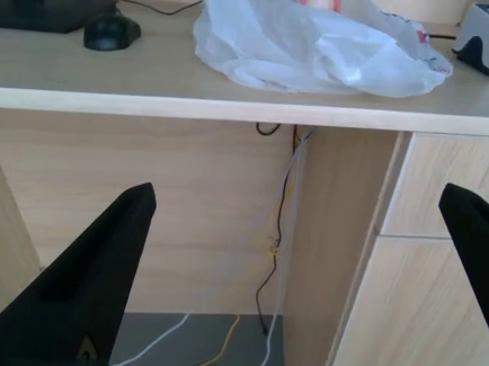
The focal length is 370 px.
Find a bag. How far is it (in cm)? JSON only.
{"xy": [307, 51], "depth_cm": 29.9}
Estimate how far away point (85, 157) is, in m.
0.859
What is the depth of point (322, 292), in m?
0.671
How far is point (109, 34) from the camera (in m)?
0.425
